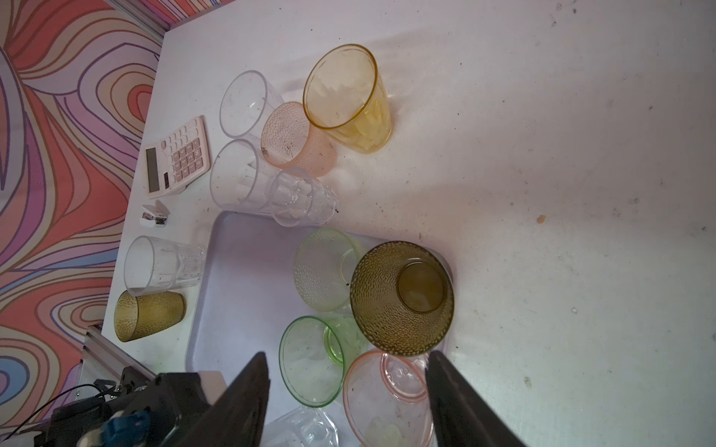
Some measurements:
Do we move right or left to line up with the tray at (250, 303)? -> left
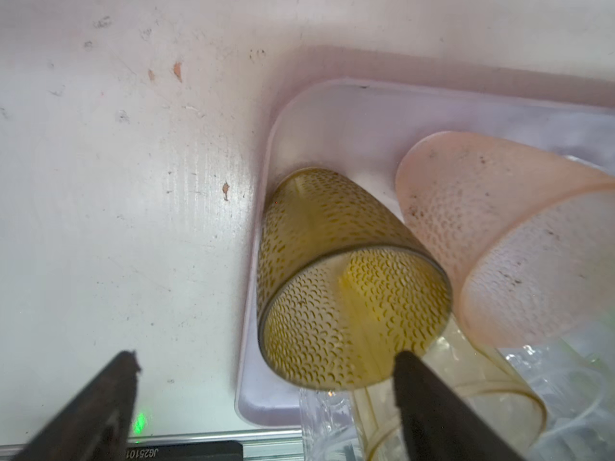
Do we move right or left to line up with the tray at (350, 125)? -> right
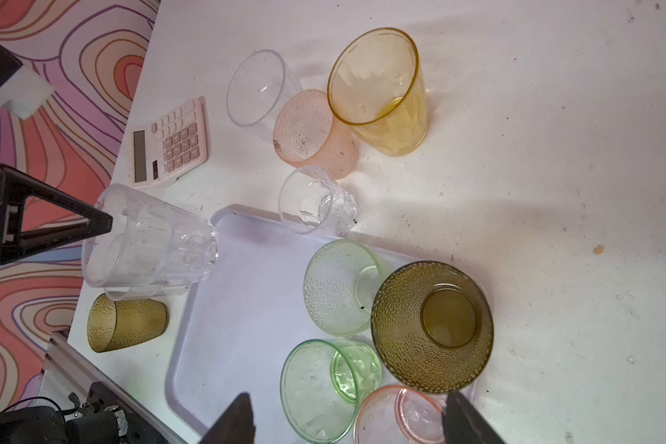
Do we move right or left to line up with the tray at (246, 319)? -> left
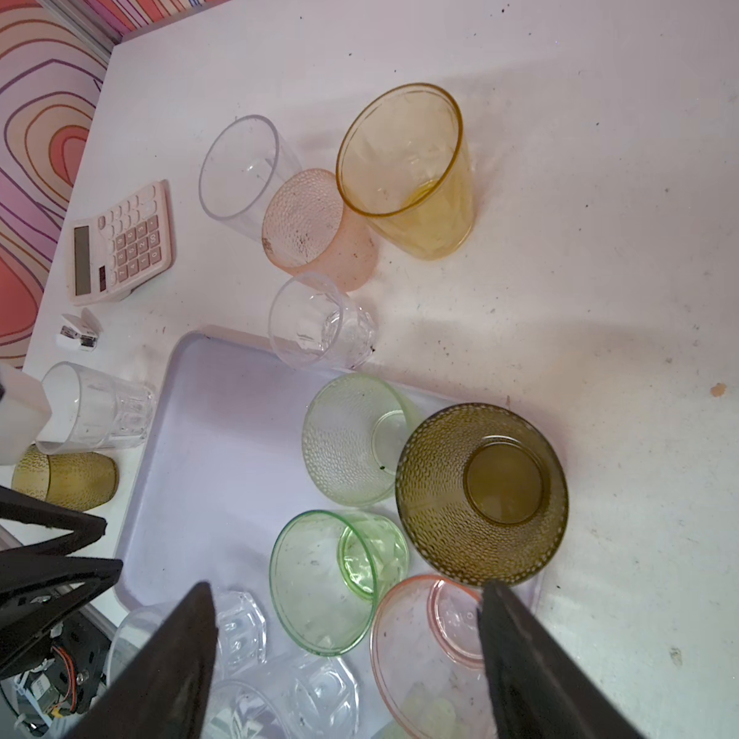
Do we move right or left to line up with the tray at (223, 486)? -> left
